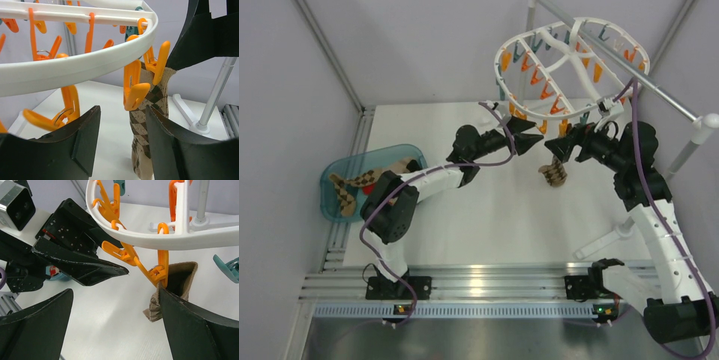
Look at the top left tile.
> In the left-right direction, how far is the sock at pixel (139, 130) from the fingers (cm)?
right: 2.8 cm
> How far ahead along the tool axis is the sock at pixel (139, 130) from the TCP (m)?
approx. 0.018 m
